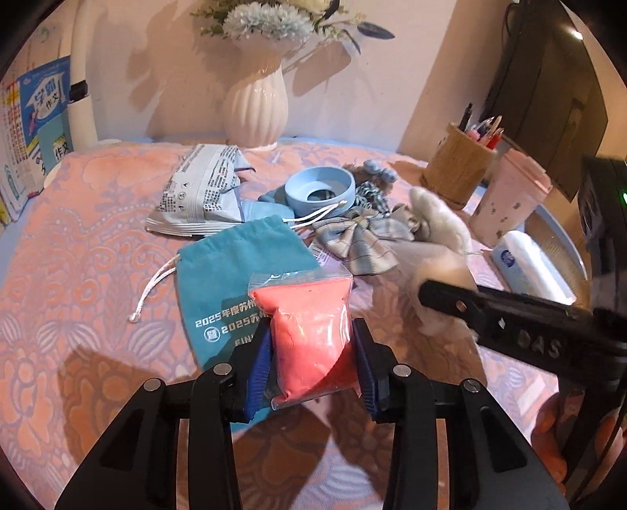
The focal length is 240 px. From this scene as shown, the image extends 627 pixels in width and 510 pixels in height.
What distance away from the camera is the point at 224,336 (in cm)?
13.0

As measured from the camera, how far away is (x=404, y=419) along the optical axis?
0.053 metres

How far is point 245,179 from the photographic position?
0.820 feet

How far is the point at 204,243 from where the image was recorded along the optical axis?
0.156m

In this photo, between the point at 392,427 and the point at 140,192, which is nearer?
the point at 392,427

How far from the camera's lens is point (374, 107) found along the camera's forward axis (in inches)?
14.86

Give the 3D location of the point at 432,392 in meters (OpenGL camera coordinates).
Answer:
(0.038, -0.041, -0.061)

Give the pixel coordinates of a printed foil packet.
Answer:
[200, 192]

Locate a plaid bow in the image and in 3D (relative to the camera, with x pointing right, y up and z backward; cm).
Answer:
(361, 239), at (3.6, 1.6, -17.2)

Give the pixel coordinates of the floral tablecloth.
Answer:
(78, 275)

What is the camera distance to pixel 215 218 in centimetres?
16.9

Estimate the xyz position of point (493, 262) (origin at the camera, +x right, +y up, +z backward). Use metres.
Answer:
(0.250, -0.001, -0.261)

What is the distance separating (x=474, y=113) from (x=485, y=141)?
258mm

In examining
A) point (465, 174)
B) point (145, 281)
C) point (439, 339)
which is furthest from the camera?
point (465, 174)

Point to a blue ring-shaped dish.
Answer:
[319,190]

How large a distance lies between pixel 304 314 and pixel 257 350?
2.9 centimetres

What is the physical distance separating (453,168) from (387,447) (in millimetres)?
349

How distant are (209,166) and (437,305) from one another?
19.5cm

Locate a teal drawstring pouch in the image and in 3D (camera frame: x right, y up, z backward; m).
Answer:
(227, 283), at (-0.053, -0.013, -0.146)

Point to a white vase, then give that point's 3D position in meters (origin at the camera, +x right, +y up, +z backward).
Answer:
[257, 106], at (-0.067, 0.193, -0.249)

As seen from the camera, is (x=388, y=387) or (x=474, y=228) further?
(x=474, y=228)

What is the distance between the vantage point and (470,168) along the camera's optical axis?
276 millimetres

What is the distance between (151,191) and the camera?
0.674 ft
